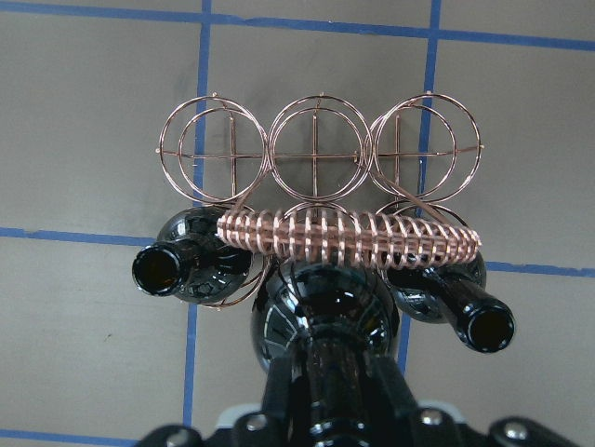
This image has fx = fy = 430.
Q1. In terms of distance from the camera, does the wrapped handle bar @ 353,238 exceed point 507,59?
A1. Nope.

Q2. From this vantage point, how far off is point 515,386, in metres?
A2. Roughly 0.488 m.

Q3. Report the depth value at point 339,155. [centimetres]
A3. Roughly 45.6 cm.

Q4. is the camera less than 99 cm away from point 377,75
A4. Yep.

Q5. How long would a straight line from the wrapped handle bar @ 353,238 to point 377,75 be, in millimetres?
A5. Roughly 343 mm.

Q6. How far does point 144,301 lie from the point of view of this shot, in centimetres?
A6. Roughly 48.2 cm.

